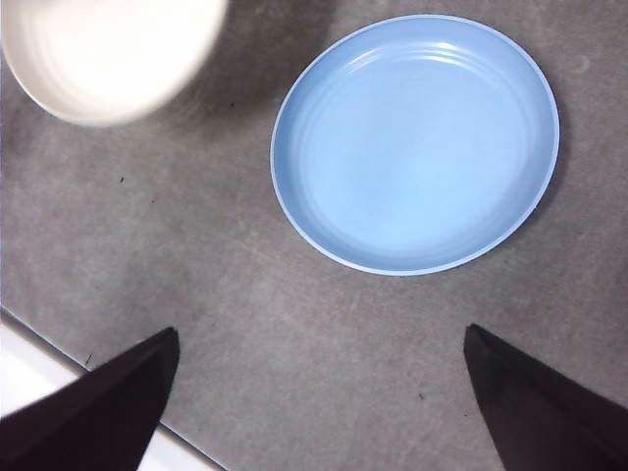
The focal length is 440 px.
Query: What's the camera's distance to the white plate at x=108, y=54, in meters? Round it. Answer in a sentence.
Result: The white plate at x=108, y=54 lies at roughly 0.35 meters from the camera.
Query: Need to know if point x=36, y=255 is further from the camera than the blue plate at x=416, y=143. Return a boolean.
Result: True
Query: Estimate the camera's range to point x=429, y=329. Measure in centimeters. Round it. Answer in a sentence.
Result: The range from the camera to point x=429, y=329 is 30 centimeters.
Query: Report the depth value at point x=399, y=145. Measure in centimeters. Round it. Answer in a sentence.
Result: Point x=399, y=145 lies at roughly 34 centimeters from the camera.
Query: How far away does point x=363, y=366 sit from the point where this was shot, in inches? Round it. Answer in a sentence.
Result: The distance from the camera to point x=363, y=366 is 12 inches.
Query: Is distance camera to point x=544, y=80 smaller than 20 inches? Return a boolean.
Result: True
